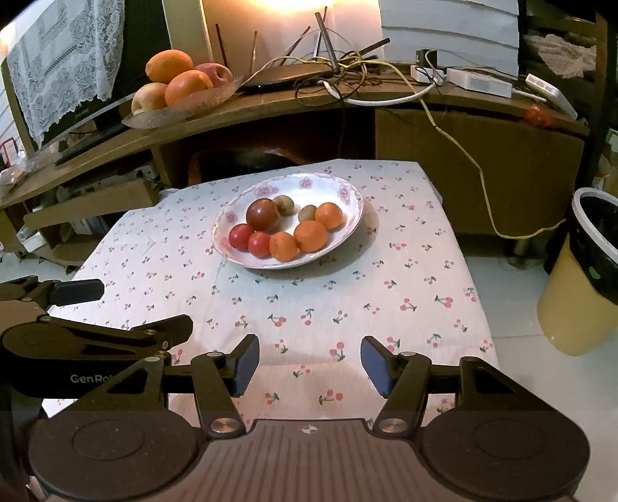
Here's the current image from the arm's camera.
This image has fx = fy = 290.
Input: What does the dark red tomato at (263, 214) measure across?
(A) 5.8 cm
(B) 8.7 cm
(C) 3.8 cm
(D) 2.5 cm
Output: (C) 3.8 cm
Input: What's the depth of the white flowered plate at (348, 193) in this frame?
(A) 161.5 cm
(B) 34.1 cm
(C) 351.1 cm
(D) 74.3 cm
Output: (B) 34.1 cm
Input: Which is closer to the camera if you compare the router at (301, 77) and the dark red tomato at (263, 214)?
(A) the dark red tomato
(B) the router
Output: (A) the dark red tomato
